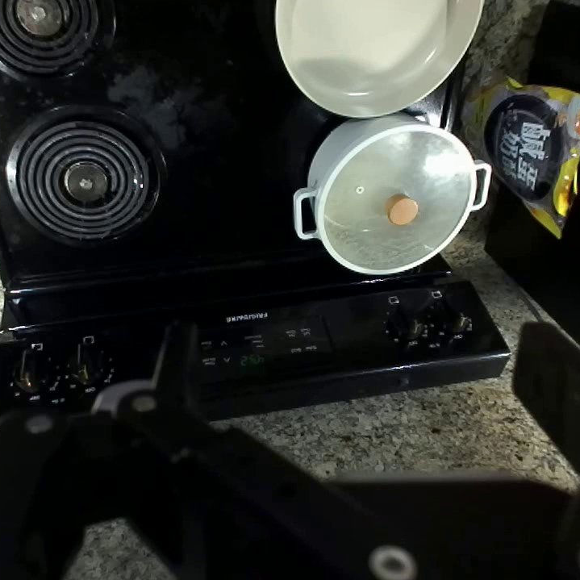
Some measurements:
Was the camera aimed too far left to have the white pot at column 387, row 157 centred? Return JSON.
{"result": "yes"}
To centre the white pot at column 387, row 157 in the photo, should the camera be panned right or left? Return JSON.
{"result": "right"}
